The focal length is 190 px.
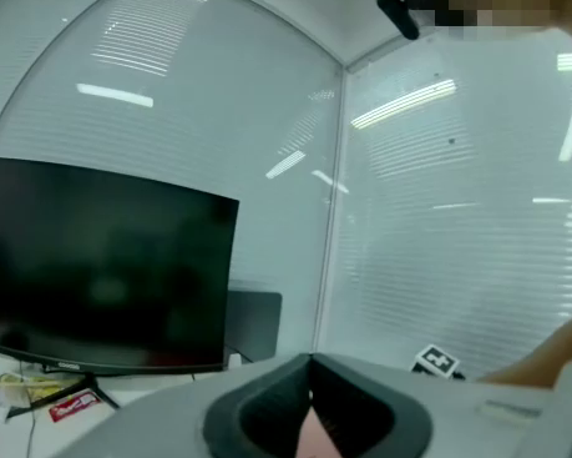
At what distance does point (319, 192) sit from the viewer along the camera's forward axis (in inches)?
31.82

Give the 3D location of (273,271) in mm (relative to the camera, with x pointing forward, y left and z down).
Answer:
(655, 45, 150)

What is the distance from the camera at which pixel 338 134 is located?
0.911 meters

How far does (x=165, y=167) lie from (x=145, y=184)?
0.205 metres

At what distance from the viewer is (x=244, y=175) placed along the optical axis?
62.8 cm

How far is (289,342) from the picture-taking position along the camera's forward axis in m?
0.665

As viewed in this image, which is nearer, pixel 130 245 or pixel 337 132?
pixel 130 245

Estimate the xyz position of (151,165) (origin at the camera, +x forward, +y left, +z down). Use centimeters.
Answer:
(47.2, 37.3, -18.8)

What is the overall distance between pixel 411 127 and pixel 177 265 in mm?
884

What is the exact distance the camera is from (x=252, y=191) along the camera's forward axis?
63.9 cm

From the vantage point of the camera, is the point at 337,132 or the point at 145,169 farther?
the point at 337,132

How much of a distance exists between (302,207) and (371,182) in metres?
0.301

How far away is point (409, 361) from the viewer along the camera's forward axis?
42.1cm

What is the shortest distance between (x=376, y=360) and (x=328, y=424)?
628mm

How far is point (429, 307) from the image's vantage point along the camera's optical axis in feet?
1.429

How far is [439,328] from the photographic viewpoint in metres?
0.391

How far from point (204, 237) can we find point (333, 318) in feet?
1.984

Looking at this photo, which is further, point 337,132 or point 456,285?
point 337,132

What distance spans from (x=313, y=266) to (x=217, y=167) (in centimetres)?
50.9

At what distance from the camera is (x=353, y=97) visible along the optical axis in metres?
0.927

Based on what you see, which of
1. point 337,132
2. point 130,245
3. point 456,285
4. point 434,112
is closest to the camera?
point 130,245

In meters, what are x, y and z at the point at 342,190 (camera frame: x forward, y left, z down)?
(0.839, -0.251, -0.180)

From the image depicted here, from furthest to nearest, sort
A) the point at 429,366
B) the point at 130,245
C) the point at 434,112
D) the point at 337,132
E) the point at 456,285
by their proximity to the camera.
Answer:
the point at 337,132 → the point at 434,112 → the point at 456,285 → the point at 130,245 → the point at 429,366
